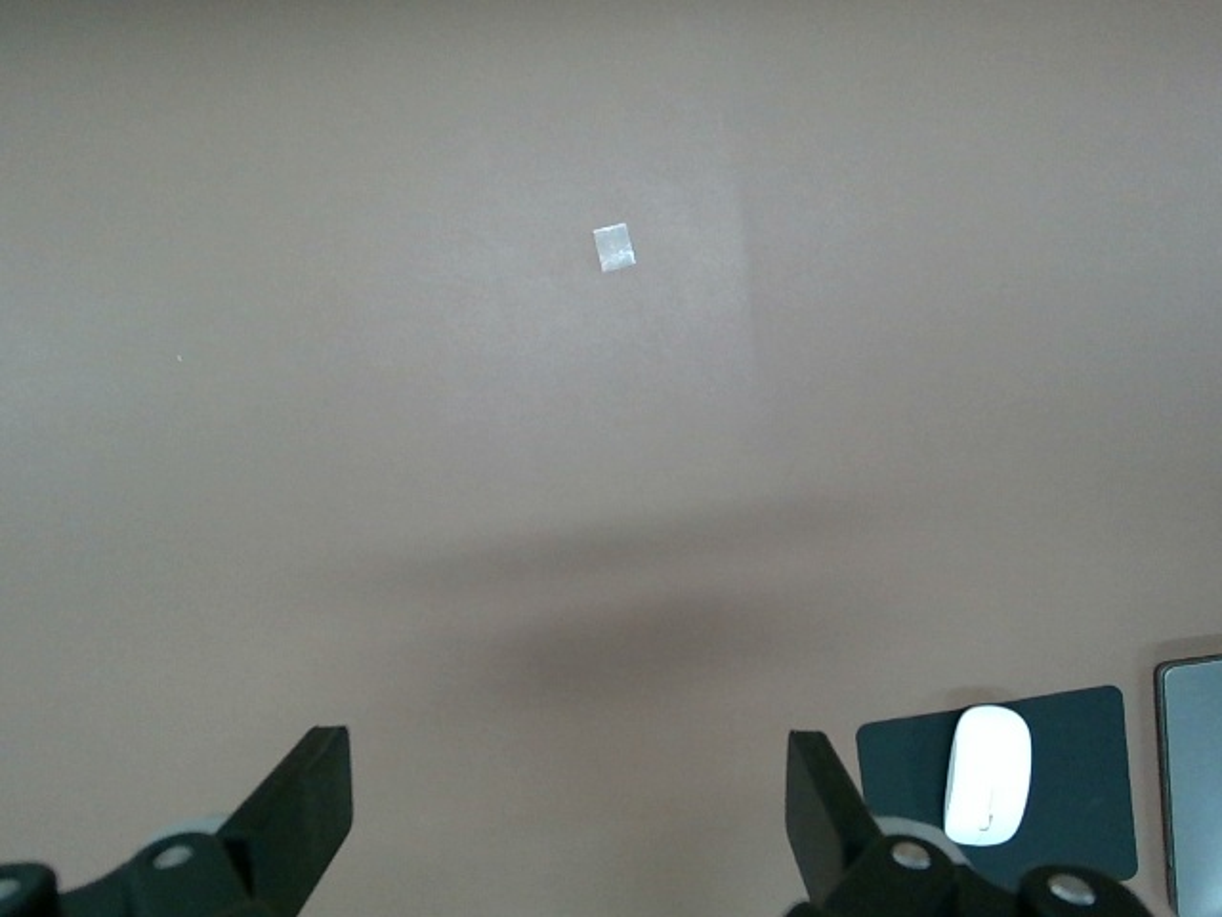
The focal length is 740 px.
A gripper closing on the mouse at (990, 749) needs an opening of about 2.4in.
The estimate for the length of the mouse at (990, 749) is 4.3in.
